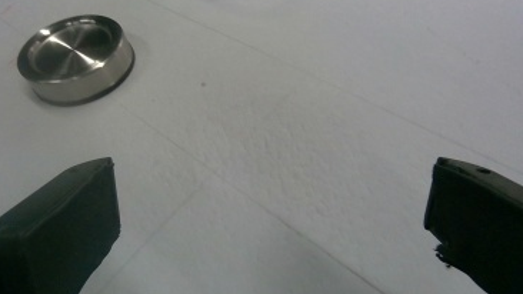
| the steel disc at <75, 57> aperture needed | 6.7 centimeters |
